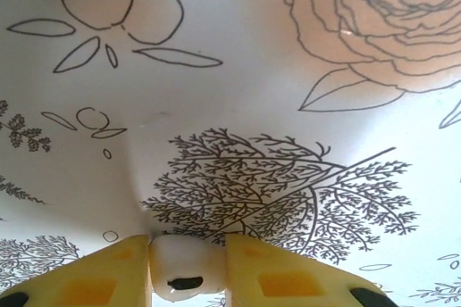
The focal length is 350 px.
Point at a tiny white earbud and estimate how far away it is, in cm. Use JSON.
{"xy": [187, 265], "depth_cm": 8.3}
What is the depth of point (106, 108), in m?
0.06
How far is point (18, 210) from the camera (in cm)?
9.0
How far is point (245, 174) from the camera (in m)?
0.07
